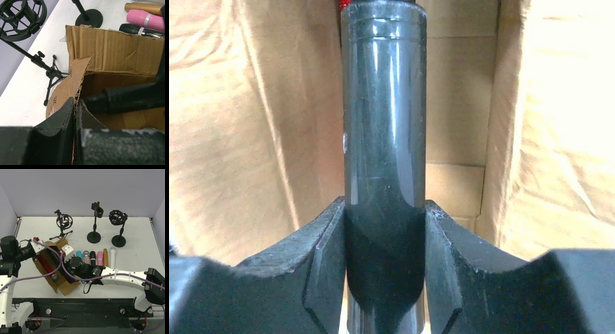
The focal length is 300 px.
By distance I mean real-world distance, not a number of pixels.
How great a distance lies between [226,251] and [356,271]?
115mm

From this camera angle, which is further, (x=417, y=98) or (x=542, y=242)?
(x=542, y=242)

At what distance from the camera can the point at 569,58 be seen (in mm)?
115

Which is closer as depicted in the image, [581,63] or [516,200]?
[581,63]

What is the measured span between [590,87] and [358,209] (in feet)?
0.328

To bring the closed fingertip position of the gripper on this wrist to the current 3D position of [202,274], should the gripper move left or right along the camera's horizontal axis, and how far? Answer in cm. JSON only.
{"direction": "left", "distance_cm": 1.7}

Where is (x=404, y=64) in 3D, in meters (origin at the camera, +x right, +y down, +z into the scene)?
(0.004, -0.036, 0.106)

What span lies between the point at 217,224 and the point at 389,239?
0.098 metres

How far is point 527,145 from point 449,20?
0.547 ft

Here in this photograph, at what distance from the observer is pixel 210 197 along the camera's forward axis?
0.148 metres

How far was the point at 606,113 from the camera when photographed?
0.114 meters

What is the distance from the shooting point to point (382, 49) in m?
0.103

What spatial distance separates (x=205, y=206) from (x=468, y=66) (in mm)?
228

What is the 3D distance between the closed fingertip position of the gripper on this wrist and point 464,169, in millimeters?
182

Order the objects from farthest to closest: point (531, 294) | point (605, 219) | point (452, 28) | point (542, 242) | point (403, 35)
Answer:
point (452, 28)
point (542, 242)
point (605, 219)
point (403, 35)
point (531, 294)

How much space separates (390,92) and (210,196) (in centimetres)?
10.7

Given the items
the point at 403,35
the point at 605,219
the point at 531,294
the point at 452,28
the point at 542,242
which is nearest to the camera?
the point at 531,294

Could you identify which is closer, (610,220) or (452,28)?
(610,220)

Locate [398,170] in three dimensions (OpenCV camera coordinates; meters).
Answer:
(0.002, 0.001, 0.110)

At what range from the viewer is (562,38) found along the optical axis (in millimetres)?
114

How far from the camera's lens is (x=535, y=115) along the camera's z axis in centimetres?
13.0

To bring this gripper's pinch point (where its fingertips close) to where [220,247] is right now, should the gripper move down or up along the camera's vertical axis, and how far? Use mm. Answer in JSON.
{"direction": "down", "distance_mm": 25}

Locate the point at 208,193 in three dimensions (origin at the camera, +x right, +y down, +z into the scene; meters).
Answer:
(-0.090, 0.013, 0.146)

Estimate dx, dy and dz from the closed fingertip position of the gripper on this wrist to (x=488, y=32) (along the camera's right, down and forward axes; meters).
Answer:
(0.084, -0.131, 0.102)

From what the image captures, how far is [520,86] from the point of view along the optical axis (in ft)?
0.427

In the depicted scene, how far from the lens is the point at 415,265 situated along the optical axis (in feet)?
0.222

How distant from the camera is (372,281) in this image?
0.114 meters
